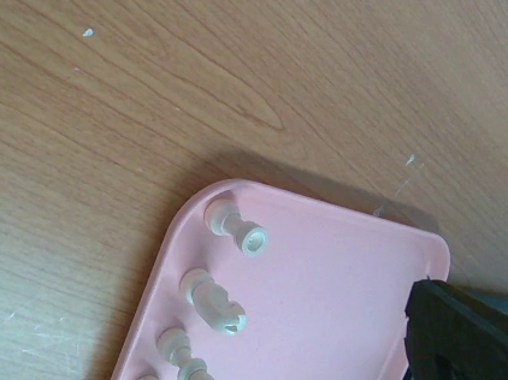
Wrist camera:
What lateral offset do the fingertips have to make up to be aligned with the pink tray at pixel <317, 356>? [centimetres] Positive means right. 8.1
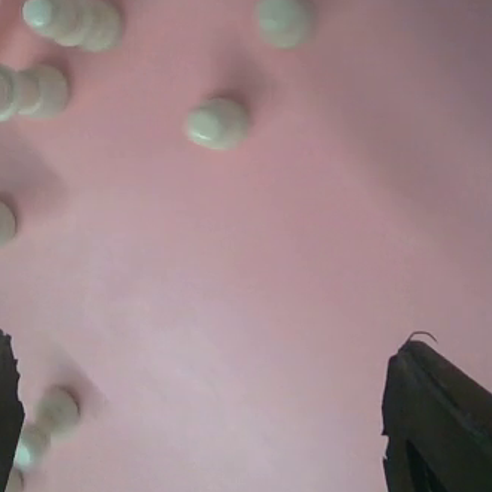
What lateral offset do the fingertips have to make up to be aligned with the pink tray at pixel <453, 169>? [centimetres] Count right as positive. 7.1
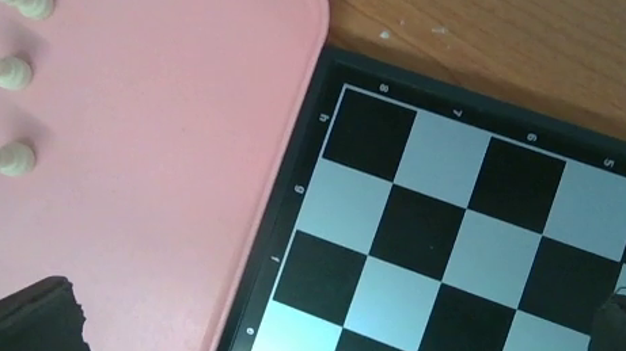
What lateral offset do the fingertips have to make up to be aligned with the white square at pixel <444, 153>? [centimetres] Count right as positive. 4.2
